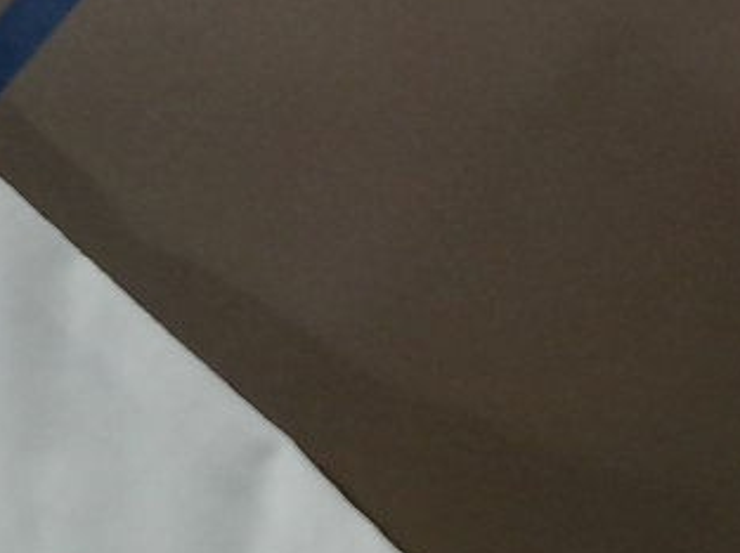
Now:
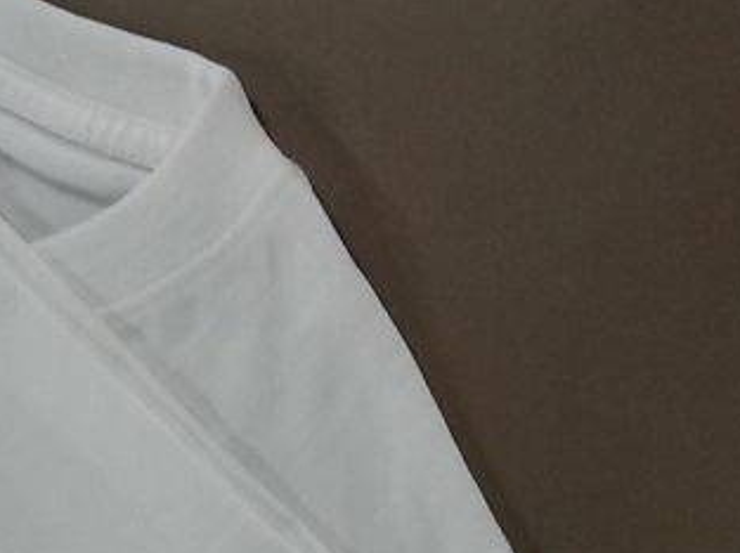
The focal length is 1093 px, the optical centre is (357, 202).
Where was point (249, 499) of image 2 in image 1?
out of view
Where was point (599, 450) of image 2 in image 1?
out of view
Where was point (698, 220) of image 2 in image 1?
out of view
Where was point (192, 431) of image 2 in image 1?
out of view
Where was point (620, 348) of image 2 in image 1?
out of view
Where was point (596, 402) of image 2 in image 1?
out of view
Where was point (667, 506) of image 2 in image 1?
out of view
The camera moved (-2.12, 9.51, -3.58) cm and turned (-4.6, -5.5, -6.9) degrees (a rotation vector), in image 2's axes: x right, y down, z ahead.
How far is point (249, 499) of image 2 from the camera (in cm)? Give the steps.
Match in image 1: out of view, so can't triangulate
Depth ≈ 24.0 cm
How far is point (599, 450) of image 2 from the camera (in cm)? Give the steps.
Match in image 1: out of view, so can't triangulate
Depth ≈ 22.5 cm
